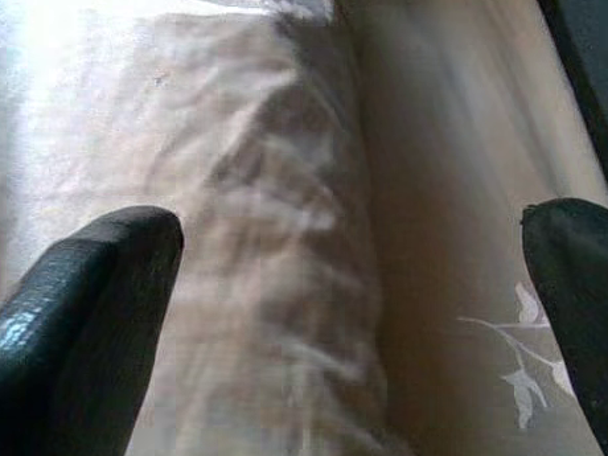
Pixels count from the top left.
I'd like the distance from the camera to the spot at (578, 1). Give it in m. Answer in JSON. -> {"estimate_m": 0.340}
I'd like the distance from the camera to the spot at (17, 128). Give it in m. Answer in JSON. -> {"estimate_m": 0.197}
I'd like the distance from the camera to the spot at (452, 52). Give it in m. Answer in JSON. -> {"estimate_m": 0.397}
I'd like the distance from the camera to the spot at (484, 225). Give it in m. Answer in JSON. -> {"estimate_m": 0.312}
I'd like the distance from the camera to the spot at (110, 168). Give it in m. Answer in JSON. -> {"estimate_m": 0.180}
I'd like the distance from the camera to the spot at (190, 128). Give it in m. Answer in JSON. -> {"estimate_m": 0.187}
